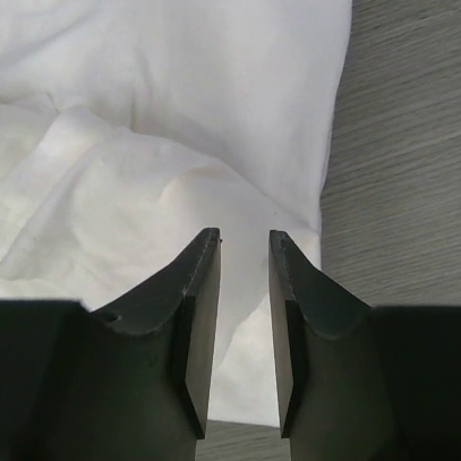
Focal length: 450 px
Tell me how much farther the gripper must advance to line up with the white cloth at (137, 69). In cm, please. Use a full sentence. The approach depth from the fingertips to the white cloth at (137, 69) is about 9.4 cm.
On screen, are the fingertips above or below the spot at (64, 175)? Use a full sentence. In the photo, the fingertips are below the spot at (64, 175).
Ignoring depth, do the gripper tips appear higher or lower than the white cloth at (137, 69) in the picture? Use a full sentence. The gripper tips are lower in the picture.
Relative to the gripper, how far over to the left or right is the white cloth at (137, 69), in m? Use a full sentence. The TCP must translate sideways to align with the white cloth at (137, 69), by 0.051 m left.
